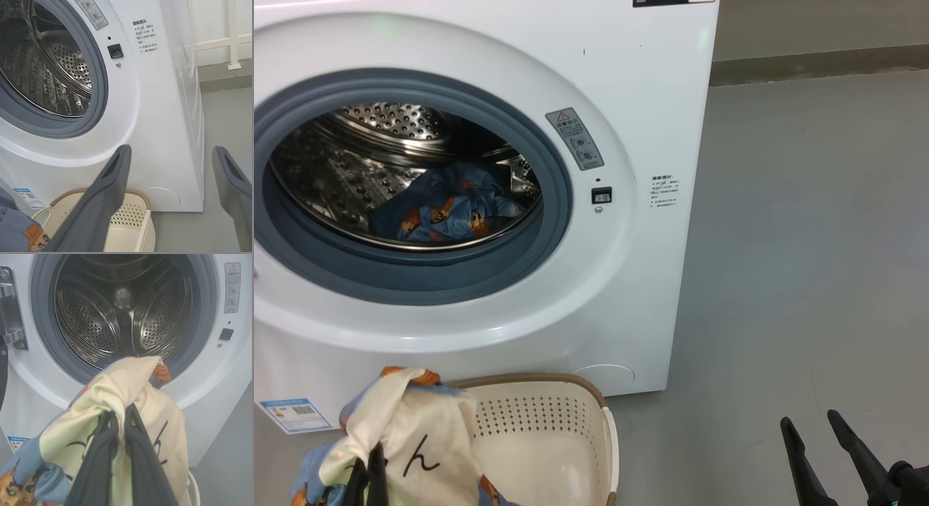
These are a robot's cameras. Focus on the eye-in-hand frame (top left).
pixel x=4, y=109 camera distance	526 mm
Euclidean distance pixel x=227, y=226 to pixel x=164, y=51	443 mm
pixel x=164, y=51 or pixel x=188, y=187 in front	pixel x=164, y=51
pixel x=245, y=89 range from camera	924 mm
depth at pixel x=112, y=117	436 mm
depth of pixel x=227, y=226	471 mm
